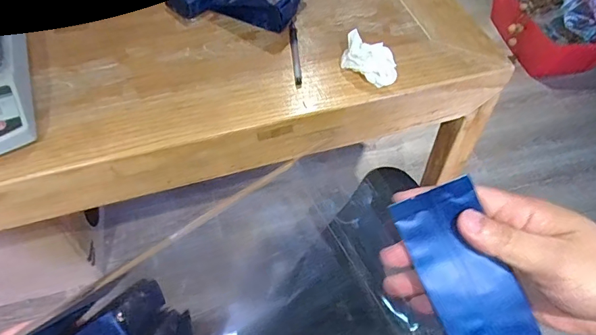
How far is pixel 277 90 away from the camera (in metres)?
0.617

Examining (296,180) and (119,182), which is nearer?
(119,182)

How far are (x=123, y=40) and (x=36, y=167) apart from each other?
0.242 meters

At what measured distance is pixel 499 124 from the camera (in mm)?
1539

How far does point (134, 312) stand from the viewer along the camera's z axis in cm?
29.4

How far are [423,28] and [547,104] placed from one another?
1.240m

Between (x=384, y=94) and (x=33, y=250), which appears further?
(x=33, y=250)

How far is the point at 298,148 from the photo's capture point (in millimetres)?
645

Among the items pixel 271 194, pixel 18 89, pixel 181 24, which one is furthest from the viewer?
pixel 271 194

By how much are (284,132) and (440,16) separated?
0.343 metres

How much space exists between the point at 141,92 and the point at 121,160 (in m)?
0.105

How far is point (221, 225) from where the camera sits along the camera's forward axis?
1287 millimetres

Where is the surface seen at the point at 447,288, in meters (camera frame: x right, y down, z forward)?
(0.097, 0.078, 0.292)

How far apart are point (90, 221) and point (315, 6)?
82.4 centimetres

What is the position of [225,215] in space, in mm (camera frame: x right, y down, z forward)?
(-210, 140, 1308)

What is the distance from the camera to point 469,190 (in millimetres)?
287

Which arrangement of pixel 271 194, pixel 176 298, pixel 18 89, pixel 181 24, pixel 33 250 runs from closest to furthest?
pixel 18 89 < pixel 181 24 < pixel 33 250 < pixel 176 298 < pixel 271 194

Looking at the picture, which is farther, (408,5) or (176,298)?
(176,298)

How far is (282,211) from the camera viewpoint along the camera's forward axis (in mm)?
1429

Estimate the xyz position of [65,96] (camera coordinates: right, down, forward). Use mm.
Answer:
(-310, -94, 603)

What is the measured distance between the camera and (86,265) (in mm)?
1118

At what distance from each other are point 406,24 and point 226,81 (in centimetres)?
30.1

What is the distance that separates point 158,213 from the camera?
4.312 feet
